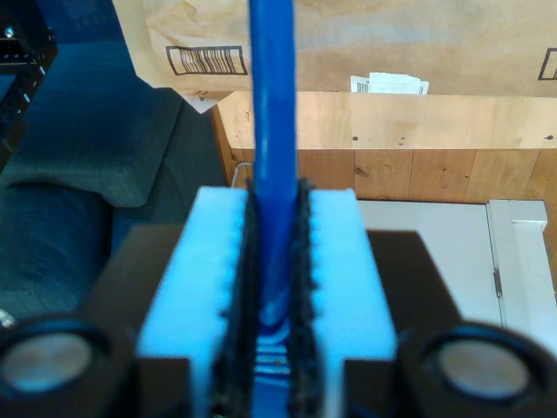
| proximity winner the spot at pixel x=273, y=194 vs the spot at pixel x=331, y=117 | the spot at pixel x=273, y=194 |
| the spot at pixel x=244, y=89 range from camera | 58.5 cm |
| range to the spot at pixel x=191, y=187 | 154.4 cm |
| distance camera to the spot at pixel x=459, y=30 | 48.8 cm |
| depth of the spot at pixel x=382, y=116 | 70.2 cm |
